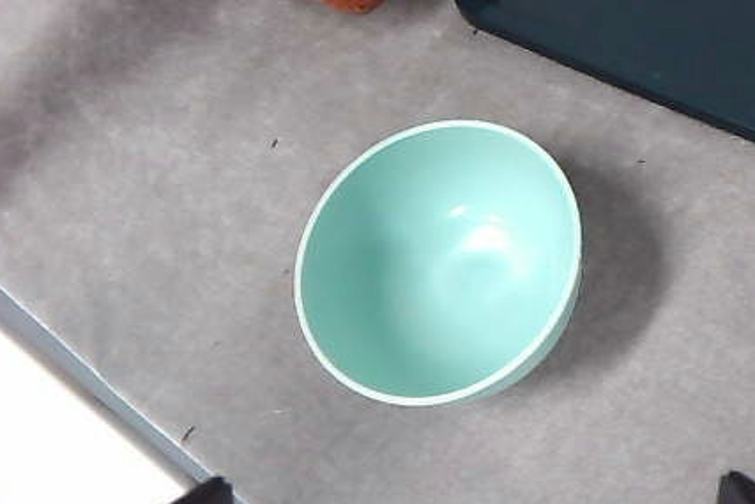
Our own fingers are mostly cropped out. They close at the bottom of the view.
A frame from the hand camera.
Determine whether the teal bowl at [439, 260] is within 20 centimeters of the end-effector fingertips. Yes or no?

no

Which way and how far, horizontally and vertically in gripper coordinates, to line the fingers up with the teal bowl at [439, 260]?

left: 1.7 centimeters; down: 4.0 centimeters

